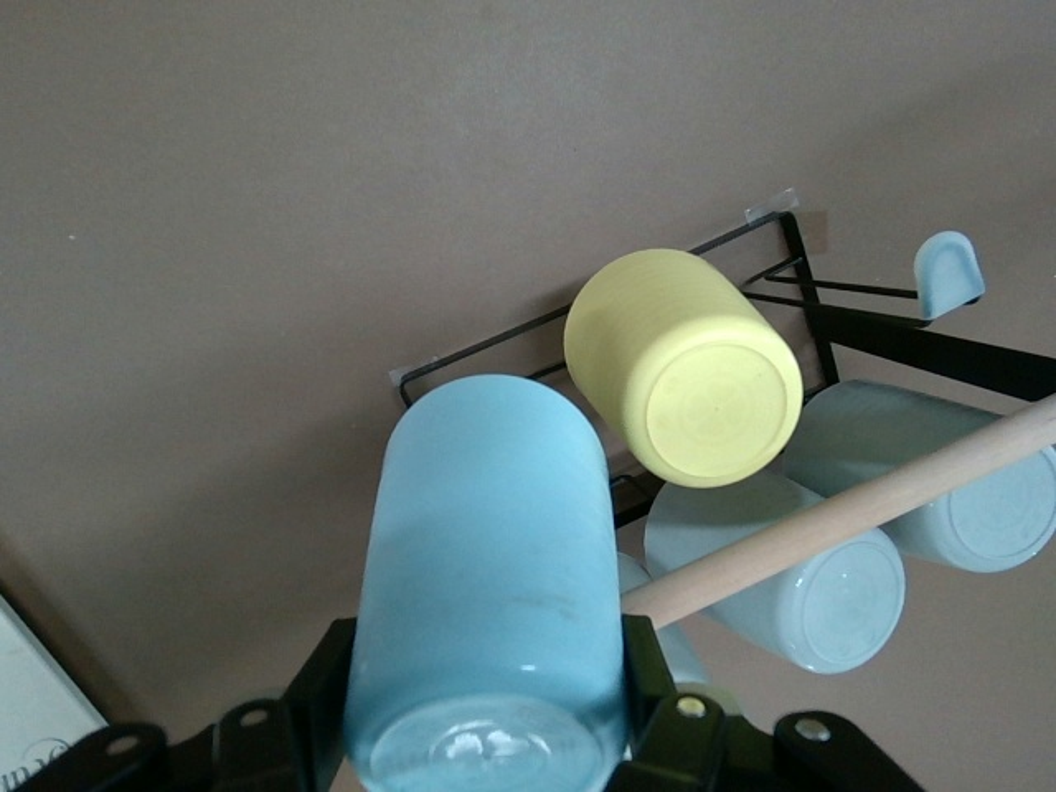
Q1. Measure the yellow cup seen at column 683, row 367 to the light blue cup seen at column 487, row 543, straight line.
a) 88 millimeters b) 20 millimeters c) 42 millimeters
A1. a

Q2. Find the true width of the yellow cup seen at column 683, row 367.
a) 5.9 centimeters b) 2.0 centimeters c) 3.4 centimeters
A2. a

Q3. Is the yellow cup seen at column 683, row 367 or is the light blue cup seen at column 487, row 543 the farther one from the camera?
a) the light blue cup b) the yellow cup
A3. b

